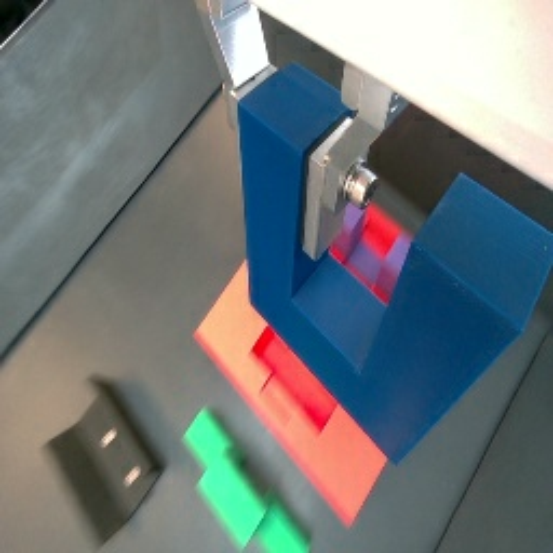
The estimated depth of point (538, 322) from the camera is 0.410 metres.
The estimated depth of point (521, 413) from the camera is 0.373 metres.
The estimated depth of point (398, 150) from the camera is 0.447 metres.
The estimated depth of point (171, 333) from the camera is 0.468 metres.
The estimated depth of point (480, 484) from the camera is 0.362 metres.
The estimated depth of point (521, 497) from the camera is 0.338 metres.
